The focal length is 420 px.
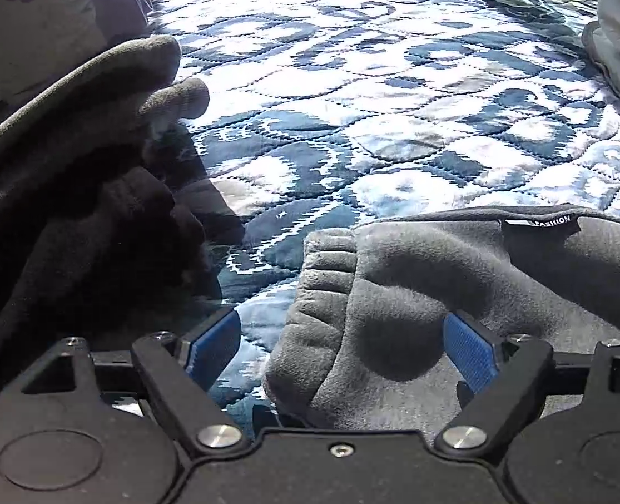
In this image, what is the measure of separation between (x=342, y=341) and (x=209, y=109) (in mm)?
210

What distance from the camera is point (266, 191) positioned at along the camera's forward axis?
0.234m

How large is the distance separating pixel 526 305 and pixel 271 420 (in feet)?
0.416

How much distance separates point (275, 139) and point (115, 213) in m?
0.121

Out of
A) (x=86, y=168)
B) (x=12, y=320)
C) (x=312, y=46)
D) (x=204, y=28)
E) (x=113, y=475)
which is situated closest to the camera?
(x=113, y=475)

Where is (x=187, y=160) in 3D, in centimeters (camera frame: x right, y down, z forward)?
(-7.9, -5.7, 25.4)

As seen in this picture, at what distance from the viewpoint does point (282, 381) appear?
14.4 cm

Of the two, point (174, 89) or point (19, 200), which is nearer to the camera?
point (19, 200)

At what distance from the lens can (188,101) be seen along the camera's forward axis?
0.213 m

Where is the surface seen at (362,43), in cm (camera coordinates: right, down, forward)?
(4.4, -18.1, 32.7)

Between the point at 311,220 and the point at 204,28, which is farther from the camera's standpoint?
the point at 204,28

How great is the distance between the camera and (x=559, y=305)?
0.177m

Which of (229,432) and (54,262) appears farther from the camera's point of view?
(54,262)

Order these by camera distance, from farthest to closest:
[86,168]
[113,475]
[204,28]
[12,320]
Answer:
1. [204,28]
2. [86,168]
3. [12,320]
4. [113,475]

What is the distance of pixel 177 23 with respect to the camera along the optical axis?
388 mm

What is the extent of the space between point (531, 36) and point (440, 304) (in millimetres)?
347

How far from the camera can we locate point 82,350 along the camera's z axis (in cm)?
9.0

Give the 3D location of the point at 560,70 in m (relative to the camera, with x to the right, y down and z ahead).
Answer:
(0.232, -0.166, 0.307)

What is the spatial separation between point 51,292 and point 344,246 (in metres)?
0.135

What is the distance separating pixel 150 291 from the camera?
0.624ft

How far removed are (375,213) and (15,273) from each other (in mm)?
192

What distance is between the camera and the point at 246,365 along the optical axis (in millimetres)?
177

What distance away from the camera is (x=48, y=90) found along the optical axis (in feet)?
0.577
